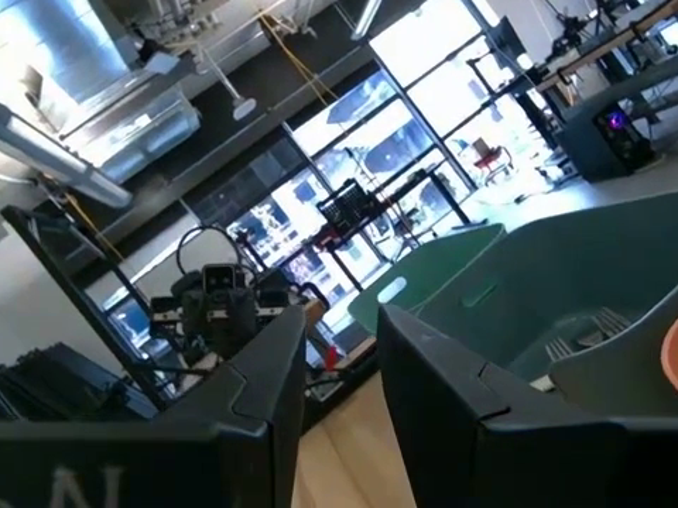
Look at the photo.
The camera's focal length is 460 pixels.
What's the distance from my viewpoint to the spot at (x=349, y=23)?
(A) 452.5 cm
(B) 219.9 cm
(A) 452.5 cm

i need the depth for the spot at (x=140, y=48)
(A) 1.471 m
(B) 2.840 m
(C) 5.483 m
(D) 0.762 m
(B) 2.840 m

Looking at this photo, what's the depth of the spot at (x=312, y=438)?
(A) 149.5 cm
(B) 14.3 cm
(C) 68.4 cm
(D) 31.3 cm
(C) 68.4 cm

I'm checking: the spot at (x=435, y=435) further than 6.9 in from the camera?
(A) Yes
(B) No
(B) No

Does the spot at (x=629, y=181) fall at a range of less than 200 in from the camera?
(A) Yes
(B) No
(A) Yes

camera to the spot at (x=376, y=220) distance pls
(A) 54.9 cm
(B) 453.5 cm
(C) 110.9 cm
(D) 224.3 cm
(B) 453.5 cm

